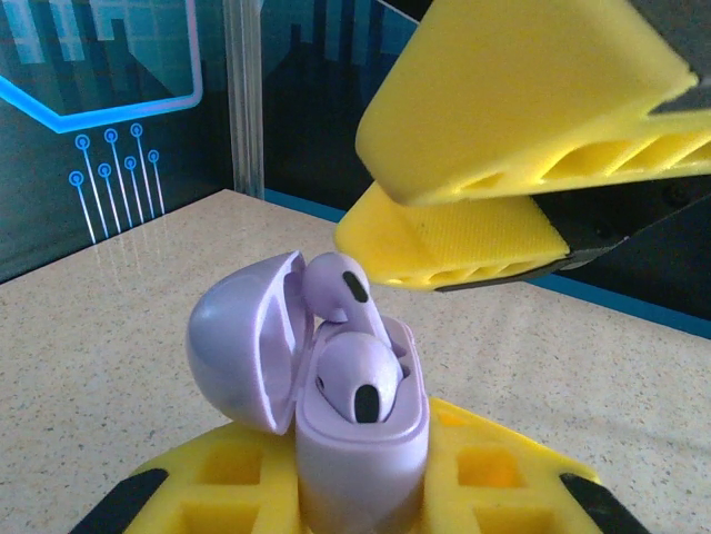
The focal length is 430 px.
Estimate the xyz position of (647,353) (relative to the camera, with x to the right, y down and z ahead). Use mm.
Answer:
(304, 90, 447)

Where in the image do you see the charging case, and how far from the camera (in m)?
(367,445), 0.056 m

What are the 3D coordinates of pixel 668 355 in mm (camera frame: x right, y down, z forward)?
(326, 93, 446)

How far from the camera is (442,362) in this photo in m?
0.414

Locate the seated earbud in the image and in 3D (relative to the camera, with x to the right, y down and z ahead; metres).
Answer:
(358,384), at (0.000, 0.016, 0.061)

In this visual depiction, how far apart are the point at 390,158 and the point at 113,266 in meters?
0.528

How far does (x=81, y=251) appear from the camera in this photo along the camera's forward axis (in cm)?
52.8

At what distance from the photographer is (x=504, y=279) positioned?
13.1cm

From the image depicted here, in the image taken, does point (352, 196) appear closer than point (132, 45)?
No

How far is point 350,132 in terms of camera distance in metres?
0.646

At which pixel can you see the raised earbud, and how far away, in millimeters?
(339, 287), 70 millimeters

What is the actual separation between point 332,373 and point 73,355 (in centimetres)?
41.0

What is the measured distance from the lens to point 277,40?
24.97 inches

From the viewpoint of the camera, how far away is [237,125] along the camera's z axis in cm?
69.6

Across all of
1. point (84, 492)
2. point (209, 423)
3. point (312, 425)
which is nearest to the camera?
point (312, 425)

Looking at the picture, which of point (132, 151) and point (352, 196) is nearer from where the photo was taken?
point (132, 151)

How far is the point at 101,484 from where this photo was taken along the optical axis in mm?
287

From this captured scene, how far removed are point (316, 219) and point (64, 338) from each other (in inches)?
14.19

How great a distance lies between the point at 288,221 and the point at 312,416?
23.47 inches

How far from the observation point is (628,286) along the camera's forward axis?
0.551 meters
